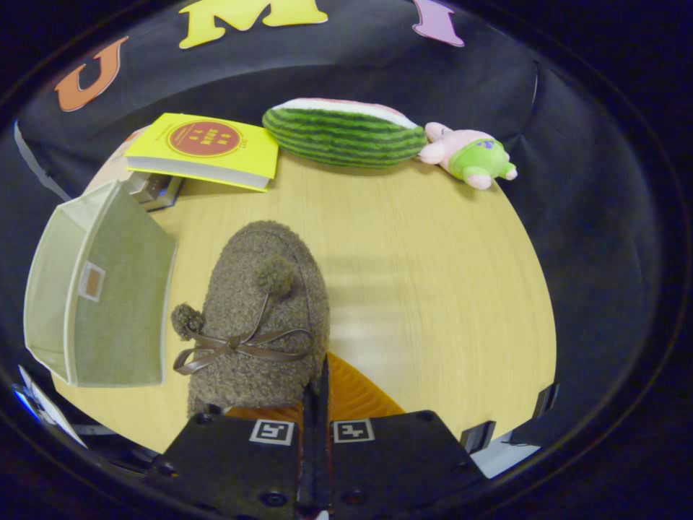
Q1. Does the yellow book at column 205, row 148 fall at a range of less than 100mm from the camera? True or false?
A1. false

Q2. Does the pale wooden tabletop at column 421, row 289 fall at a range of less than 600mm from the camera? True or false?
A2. true

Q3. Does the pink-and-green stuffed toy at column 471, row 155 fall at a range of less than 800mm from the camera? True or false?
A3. true

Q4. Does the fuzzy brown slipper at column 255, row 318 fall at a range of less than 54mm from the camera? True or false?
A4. false

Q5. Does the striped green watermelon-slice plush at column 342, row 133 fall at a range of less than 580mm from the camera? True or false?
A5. true

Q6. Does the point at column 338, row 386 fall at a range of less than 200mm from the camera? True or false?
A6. true

